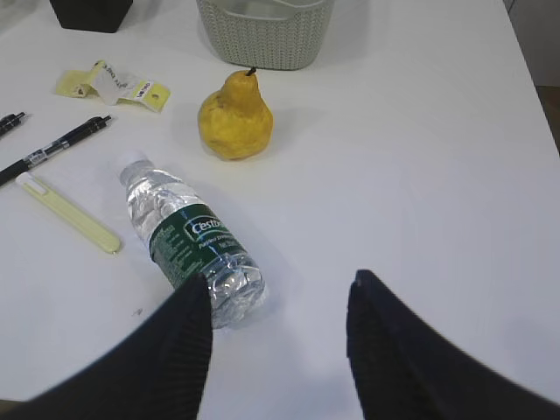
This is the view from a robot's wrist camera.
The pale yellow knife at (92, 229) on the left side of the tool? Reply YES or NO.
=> YES.
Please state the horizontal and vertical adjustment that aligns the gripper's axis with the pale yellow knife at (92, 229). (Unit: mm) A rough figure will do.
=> Left: 159 mm, down: 114 mm.
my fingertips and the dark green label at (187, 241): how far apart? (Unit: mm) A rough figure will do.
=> 211 mm.
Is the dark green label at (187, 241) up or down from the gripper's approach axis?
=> Down.
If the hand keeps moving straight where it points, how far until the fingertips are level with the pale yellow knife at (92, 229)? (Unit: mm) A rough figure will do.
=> 239 mm.
